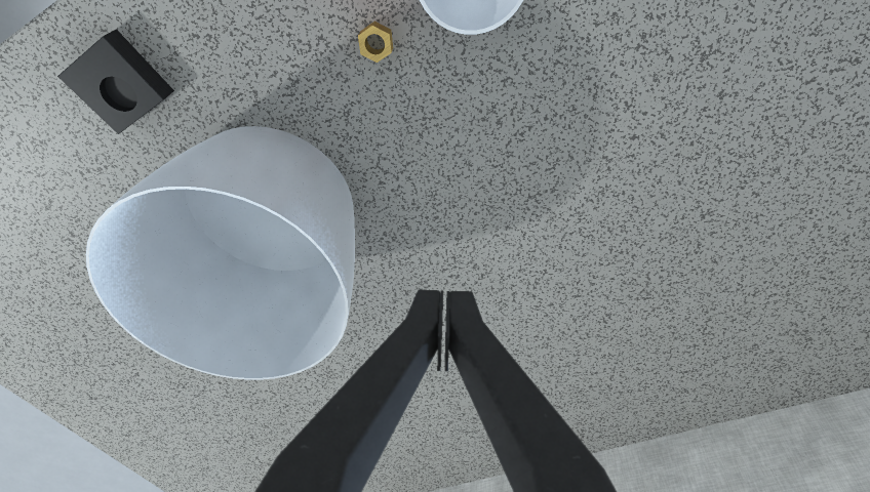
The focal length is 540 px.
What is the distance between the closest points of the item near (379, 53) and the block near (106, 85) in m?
0.178
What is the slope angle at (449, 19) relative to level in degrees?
72
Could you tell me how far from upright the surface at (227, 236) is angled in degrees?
90
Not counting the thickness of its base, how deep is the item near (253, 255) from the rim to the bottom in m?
0.135
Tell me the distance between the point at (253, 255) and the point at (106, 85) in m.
0.210
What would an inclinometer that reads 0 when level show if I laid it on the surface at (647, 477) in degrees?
90
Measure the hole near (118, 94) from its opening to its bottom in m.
0.009
